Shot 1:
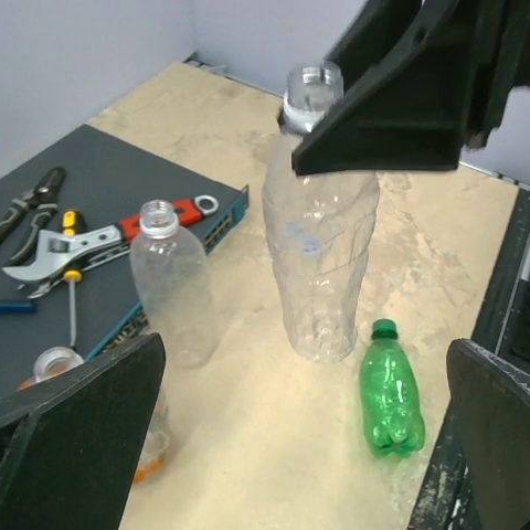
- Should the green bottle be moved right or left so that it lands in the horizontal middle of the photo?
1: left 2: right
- 1
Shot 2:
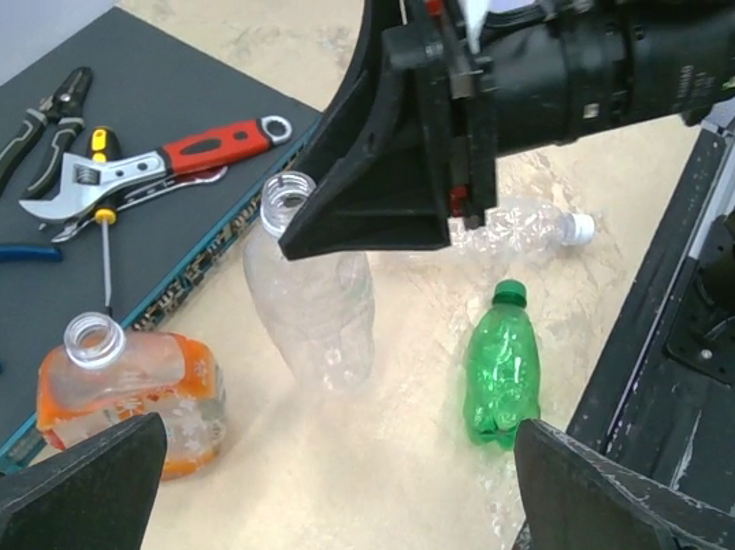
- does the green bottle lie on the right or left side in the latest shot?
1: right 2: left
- 1
